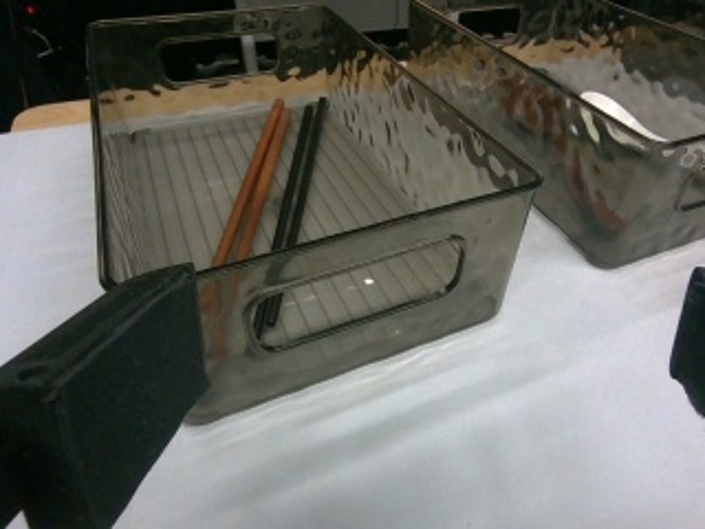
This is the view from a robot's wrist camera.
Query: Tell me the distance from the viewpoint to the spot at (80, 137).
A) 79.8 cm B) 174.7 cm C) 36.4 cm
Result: C) 36.4 cm
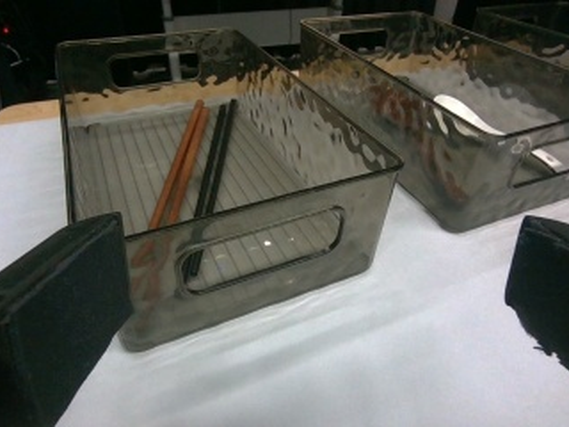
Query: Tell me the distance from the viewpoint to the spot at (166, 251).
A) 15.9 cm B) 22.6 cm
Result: A) 15.9 cm
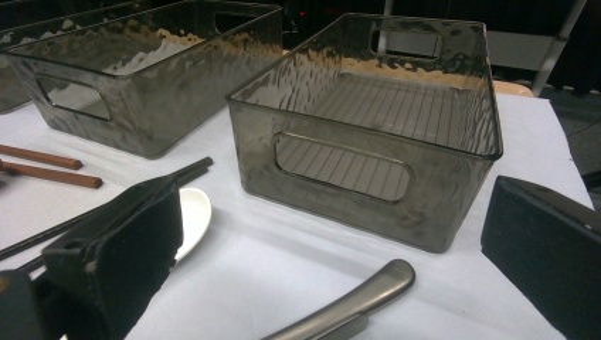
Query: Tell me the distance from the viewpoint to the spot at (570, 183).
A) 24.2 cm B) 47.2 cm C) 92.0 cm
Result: A) 24.2 cm
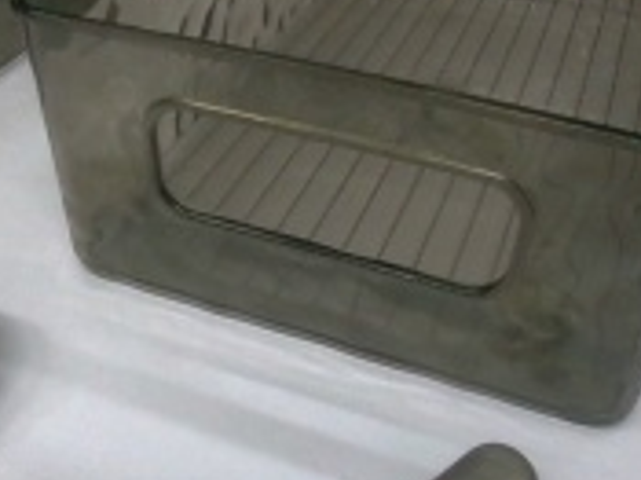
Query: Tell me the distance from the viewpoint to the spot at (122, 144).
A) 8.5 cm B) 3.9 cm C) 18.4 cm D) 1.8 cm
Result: C) 18.4 cm
